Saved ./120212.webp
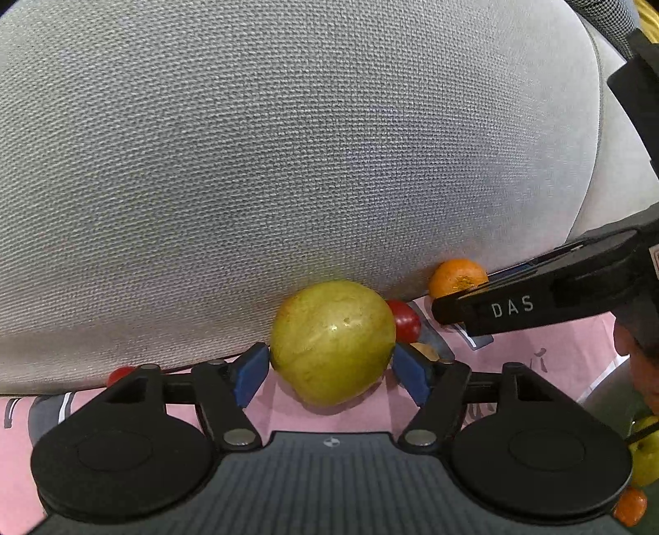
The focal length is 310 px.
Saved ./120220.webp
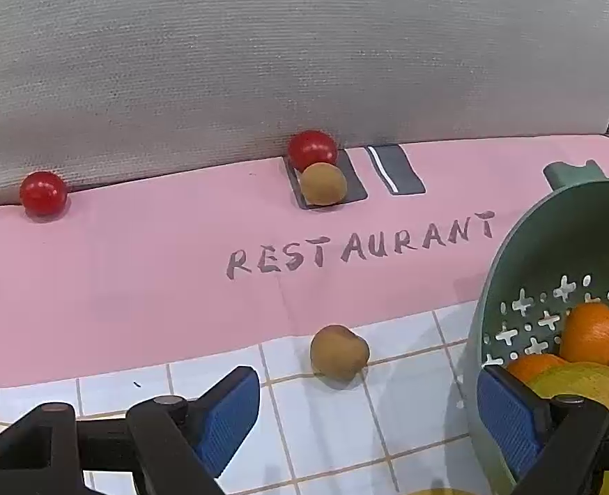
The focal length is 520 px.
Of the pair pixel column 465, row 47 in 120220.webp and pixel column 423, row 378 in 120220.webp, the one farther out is pixel column 465, row 47 in 120220.webp.
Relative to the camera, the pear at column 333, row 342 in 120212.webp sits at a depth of 14.2 cm.
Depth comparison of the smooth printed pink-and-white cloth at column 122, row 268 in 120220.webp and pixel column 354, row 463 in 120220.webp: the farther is the smooth printed pink-and-white cloth at column 122, row 268 in 120220.webp.
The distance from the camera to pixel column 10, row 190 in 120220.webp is 31.5 cm.
